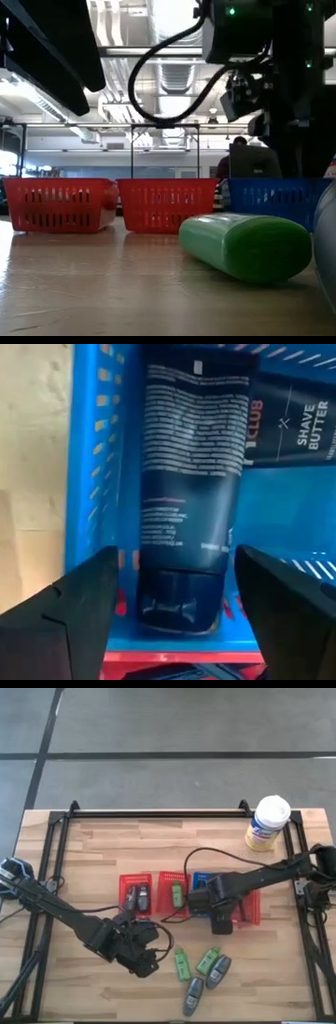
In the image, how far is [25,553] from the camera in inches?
5.73

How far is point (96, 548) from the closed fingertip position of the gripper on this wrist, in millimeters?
34

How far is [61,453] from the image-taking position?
0.132 metres

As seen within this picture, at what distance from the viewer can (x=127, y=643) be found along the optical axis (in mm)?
101

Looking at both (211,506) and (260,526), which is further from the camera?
(260,526)

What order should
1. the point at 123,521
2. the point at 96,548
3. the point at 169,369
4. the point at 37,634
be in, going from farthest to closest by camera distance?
1. the point at 123,521
2. the point at 96,548
3. the point at 169,369
4. the point at 37,634

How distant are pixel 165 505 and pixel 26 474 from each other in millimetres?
73

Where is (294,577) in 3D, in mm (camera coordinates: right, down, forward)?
(32, 17, 79)

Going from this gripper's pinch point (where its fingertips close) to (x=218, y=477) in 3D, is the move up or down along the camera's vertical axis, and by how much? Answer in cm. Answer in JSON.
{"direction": "up", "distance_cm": 2.9}

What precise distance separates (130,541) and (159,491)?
0.054 meters

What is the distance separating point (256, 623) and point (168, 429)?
0.212 ft

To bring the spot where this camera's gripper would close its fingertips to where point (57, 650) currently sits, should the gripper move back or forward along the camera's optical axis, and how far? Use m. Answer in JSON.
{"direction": "back", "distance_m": 0.056}

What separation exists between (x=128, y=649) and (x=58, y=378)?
0.107 metres

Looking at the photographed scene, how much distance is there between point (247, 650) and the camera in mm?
110

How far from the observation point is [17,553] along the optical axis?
14.5 centimetres

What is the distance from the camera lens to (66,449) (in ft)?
0.432

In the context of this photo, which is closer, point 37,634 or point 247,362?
point 37,634

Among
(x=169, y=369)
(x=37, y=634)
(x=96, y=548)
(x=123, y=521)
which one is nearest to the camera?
(x=37, y=634)

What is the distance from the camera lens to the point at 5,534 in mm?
140

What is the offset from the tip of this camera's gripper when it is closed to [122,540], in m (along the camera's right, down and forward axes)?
(-0.027, -0.005, 0.034)

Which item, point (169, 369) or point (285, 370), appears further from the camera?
point (285, 370)

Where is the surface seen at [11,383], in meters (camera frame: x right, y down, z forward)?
(-0.063, -0.052, 0.119)

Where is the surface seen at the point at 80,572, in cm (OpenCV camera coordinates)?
(-2.4, 1.6, 8.0)

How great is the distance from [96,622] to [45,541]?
81mm

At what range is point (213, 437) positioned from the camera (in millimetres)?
94

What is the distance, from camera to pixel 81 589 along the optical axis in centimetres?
7.1

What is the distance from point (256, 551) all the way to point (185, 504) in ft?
0.091
